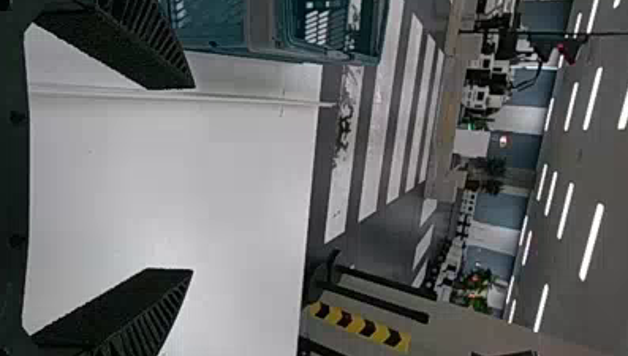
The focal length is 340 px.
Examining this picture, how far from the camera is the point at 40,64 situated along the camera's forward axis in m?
0.29

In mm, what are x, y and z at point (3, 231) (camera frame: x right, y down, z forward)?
(-118, 21, 131)

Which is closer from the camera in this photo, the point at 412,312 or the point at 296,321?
the point at 296,321

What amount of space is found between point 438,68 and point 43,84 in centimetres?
608.8

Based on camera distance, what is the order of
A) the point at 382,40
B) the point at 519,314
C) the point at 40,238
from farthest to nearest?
the point at 519,314 → the point at 382,40 → the point at 40,238

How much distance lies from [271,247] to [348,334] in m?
2.19

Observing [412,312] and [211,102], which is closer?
[211,102]

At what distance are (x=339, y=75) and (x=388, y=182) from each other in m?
2.00

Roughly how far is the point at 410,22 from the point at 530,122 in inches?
460.91

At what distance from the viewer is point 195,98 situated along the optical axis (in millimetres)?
422

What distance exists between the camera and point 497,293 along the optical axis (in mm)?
12423

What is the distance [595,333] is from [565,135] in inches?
247.97

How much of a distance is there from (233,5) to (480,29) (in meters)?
7.39

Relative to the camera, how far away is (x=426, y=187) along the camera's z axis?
6570 mm

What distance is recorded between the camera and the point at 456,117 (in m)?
7.42

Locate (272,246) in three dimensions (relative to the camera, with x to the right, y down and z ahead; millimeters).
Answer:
(-81, 133, 674)

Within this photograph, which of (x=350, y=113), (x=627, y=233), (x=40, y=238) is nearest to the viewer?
(x=40, y=238)

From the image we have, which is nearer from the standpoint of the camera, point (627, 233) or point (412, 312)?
point (412, 312)

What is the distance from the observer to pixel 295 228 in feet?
2.44

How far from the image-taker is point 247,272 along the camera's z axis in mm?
616

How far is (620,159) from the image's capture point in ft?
15.74

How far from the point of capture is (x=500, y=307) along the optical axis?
12066mm

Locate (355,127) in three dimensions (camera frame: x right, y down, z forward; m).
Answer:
(0.349, -0.431, 2.915)
